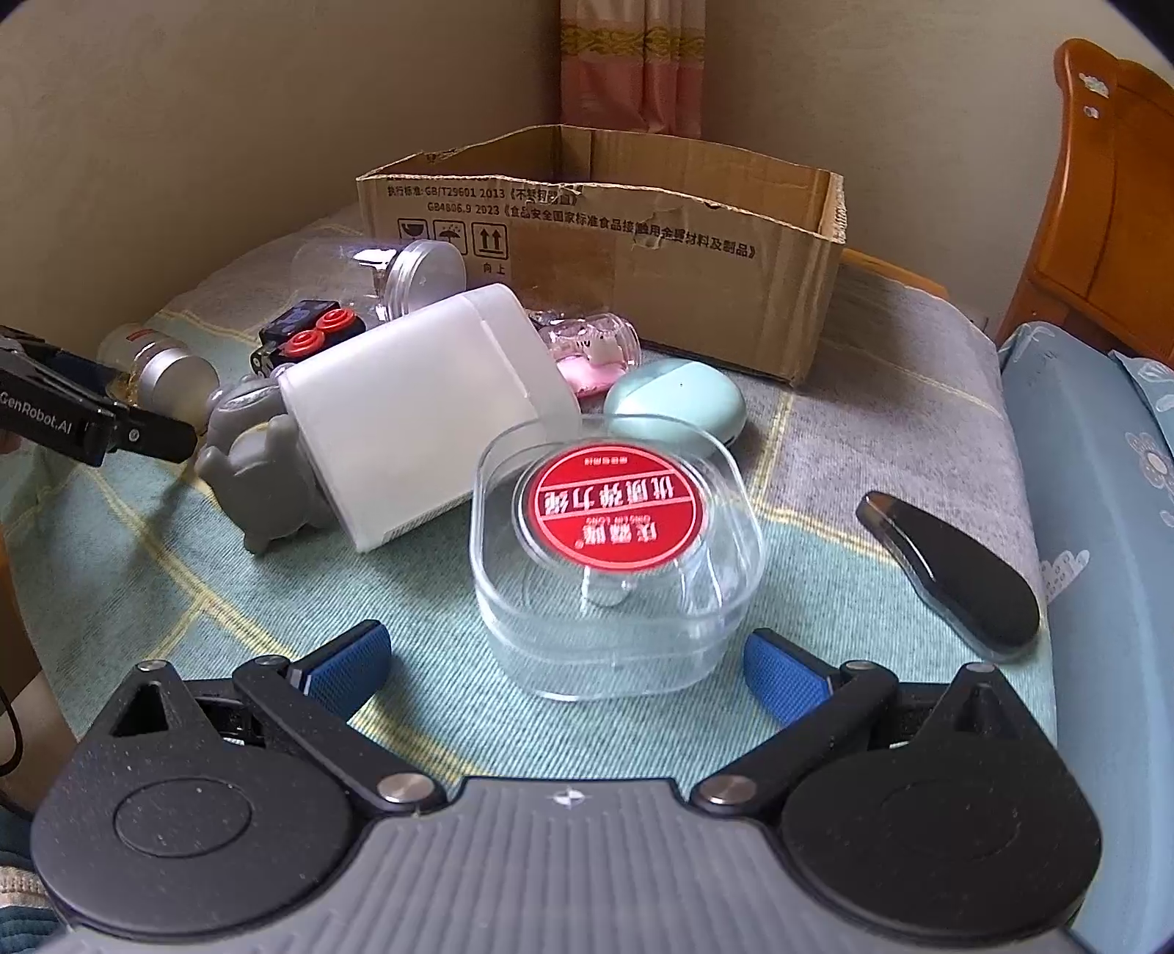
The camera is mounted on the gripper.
Am I right that the red round label is wider than 10 cm? (Y/N) N
closer one? the red round label / the white frosted container red round label
At what distance from the camera does the cardboard box appear? [centimeters] Number only. 22.1
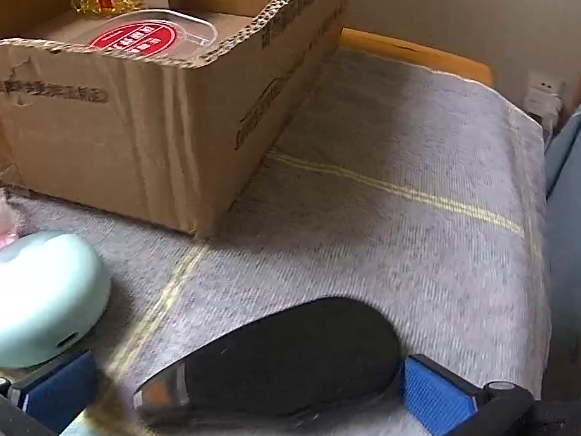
Am I right that the black oval case @ (279,363) is wider than 2 cm? (Y/N) Y
At what distance from the camera does the black oval case @ (279,363) appear? [centimeters] Number only. 13.2
